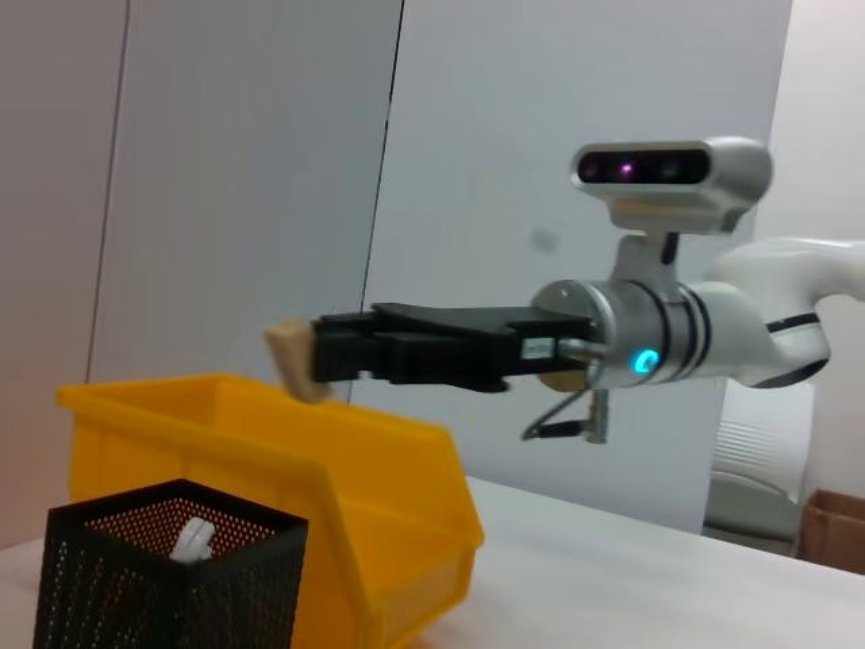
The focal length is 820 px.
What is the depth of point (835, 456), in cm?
266.6
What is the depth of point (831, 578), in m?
0.734
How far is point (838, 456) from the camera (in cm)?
266.3
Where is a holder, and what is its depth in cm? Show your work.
Pixel: (162, 575)
Endpoints: (42, 564), (302, 564)
Size in the image = 302 − 42 = 260 px
Real size ≈ 9.7 cm
Depth = focal length × real size / size in the image = 820 × 9.7 / 260 = 30.6 cm
